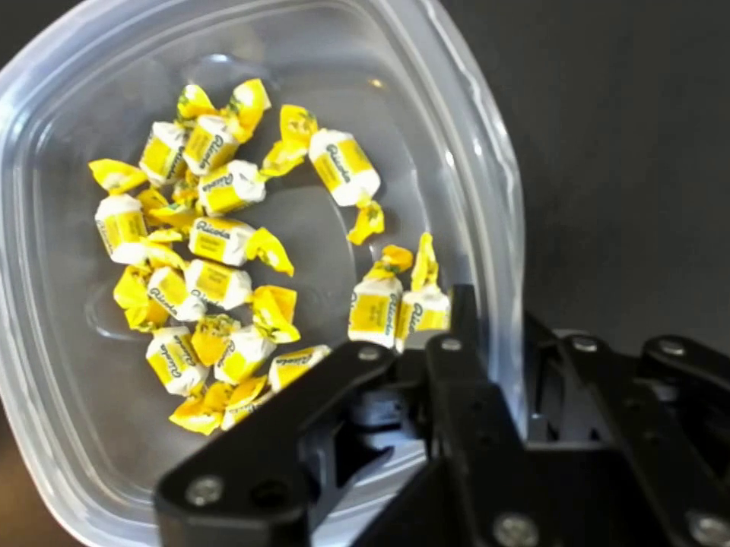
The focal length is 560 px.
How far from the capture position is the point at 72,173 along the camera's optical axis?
22.3 centimetres

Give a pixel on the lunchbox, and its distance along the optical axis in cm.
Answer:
(317, 259), 22.4 cm

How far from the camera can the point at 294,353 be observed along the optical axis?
0.223 meters

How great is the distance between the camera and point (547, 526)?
0.070 metres

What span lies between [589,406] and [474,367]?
2.4 cm

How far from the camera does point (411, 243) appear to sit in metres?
0.213

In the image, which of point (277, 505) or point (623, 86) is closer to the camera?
point (277, 505)

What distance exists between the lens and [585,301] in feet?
0.733

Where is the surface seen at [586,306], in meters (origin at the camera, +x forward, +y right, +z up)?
(0.223, 0.090, -0.013)

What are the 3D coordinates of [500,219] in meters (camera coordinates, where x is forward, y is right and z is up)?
(0.150, 0.037, 0.015)

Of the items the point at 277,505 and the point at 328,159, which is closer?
the point at 277,505

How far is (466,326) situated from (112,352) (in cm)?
16.0

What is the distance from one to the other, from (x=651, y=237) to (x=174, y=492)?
0.653 feet

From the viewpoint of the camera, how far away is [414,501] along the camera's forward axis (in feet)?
0.278

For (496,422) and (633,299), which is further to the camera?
(633,299)

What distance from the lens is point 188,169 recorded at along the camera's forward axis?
21.9 cm

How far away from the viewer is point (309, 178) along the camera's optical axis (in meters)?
0.220

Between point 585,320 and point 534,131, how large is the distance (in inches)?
3.11
